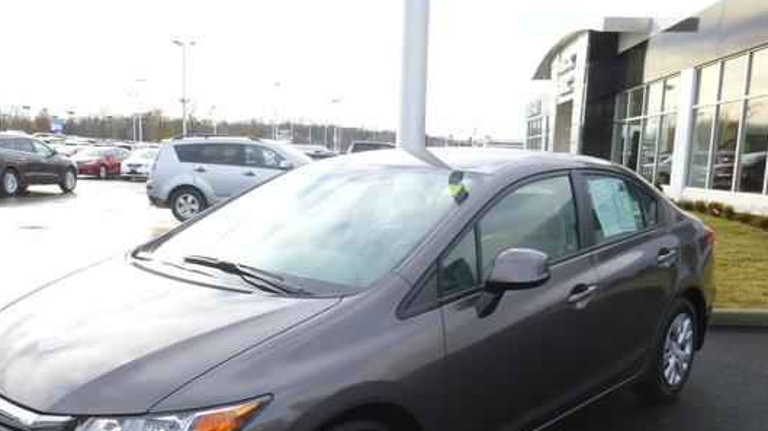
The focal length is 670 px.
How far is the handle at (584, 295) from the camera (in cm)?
285.4
